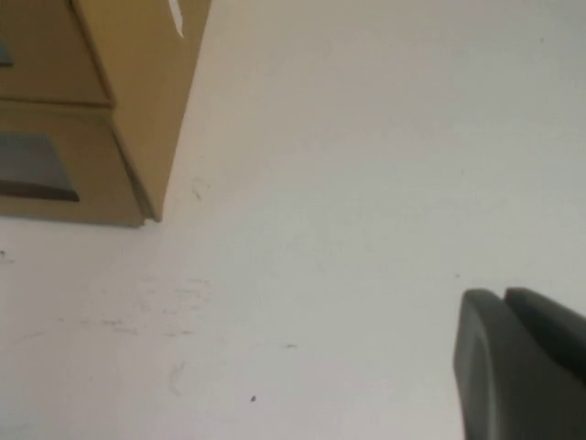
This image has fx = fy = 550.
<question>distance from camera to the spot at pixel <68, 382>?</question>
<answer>~16.2 in.</answer>
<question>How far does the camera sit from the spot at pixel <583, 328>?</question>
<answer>~3.8 in.</answer>
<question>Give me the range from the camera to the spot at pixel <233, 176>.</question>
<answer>~20.0 in.</answer>
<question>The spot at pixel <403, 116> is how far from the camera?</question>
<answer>~21.4 in.</answer>
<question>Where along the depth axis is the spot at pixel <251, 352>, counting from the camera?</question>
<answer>~16.6 in.</answer>
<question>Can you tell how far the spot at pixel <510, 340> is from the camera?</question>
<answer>~3.6 in.</answer>
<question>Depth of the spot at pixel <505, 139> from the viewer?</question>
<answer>~20.9 in.</answer>
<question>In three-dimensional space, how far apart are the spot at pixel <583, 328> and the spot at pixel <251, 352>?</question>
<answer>~13.6 in.</answer>
